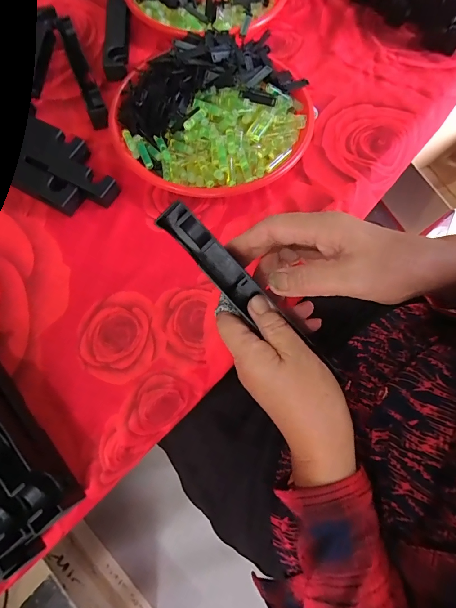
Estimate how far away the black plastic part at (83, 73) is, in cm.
46.6
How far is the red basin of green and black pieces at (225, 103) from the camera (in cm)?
42.1
